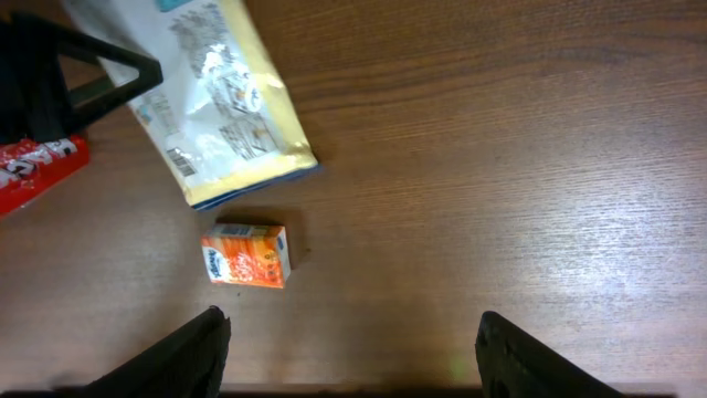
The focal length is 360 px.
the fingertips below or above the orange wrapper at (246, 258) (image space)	Below.
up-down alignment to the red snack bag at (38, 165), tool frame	Down 2.4 centimeters.
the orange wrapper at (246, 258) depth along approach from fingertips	19.2 centimeters.
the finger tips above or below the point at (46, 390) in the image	Above.
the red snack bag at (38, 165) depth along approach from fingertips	20.0 centimeters.
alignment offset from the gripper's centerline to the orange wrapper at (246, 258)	Left 9.2 centimeters, down 10.7 centimeters.
